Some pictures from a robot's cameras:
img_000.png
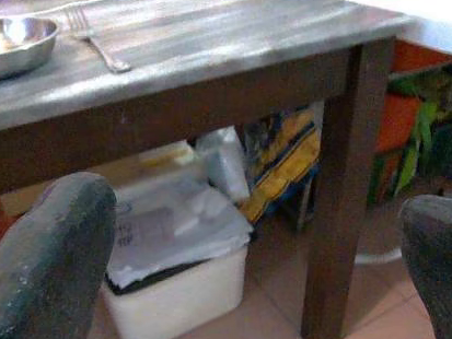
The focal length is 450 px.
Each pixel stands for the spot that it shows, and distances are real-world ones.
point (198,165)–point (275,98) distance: 0.57m
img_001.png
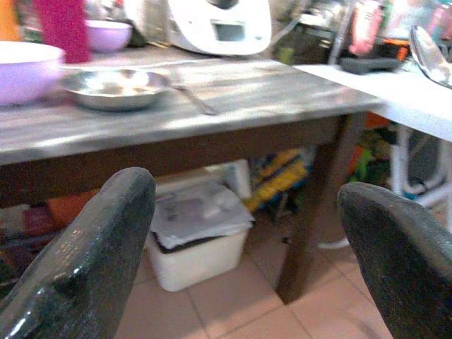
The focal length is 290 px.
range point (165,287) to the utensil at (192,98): 0.72m
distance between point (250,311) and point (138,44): 0.89m
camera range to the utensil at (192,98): 0.47m
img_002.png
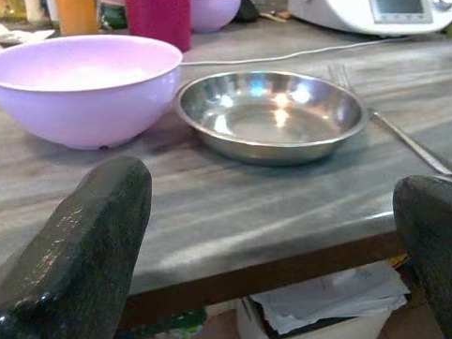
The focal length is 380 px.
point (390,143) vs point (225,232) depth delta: 0.09m
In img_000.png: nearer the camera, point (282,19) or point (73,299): Point (73,299)
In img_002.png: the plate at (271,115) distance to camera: 0.35m
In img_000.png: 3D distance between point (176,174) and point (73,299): 0.97m
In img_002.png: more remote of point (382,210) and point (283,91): Point (283,91)
